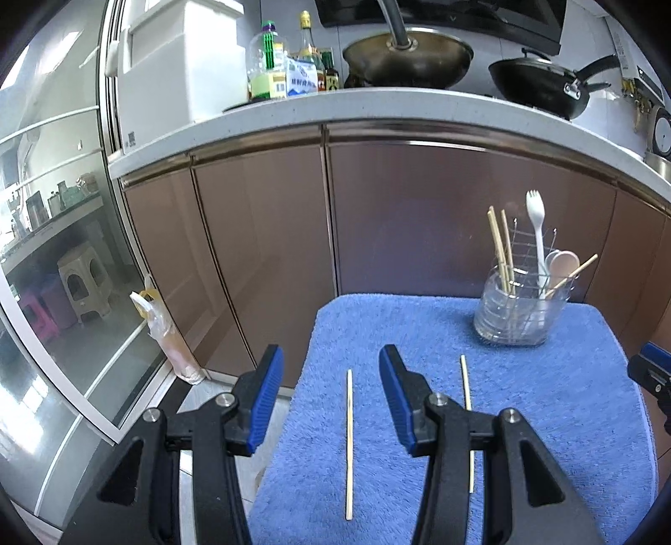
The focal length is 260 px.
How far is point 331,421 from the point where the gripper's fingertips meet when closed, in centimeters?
18.7

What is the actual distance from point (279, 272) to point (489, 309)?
372mm

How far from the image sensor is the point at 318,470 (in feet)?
0.71

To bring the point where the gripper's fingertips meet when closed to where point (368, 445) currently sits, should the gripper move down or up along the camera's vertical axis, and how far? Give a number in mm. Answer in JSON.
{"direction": "down", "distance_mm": 142}

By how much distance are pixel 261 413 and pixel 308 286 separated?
0.42m

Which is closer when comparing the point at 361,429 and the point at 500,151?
the point at 361,429

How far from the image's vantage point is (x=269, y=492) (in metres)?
0.19

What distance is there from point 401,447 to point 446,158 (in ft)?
1.24

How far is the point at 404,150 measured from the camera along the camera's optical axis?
1.061 ft

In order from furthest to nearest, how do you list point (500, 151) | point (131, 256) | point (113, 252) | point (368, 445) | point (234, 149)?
point (131, 256)
point (113, 252)
point (234, 149)
point (500, 151)
point (368, 445)

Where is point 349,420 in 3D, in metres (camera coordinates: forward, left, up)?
(0.264, -0.019, -0.158)

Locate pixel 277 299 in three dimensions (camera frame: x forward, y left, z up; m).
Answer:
(0.530, 0.114, -0.036)

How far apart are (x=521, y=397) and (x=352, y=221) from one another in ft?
1.20

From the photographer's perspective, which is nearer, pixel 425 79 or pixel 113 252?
pixel 425 79

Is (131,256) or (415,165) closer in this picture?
(415,165)

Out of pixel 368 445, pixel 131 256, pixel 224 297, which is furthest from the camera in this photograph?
pixel 131 256

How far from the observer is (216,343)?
0.68 meters

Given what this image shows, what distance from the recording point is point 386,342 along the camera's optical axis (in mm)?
366

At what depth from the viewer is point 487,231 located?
0.36 meters

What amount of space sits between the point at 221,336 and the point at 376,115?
25.15 inches

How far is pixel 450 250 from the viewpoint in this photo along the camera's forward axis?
394mm

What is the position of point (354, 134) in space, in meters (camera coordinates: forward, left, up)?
(0.325, -0.031, 0.212)

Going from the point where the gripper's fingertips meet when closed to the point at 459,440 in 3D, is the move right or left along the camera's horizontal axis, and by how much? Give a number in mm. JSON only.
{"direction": "right", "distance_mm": 36}

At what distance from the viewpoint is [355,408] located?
281 millimetres

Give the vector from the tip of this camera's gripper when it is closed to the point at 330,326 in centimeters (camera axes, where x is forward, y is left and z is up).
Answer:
(27.5, 0.3, -3.5)

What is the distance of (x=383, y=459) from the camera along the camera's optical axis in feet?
0.72

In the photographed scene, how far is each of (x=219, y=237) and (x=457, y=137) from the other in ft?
1.50
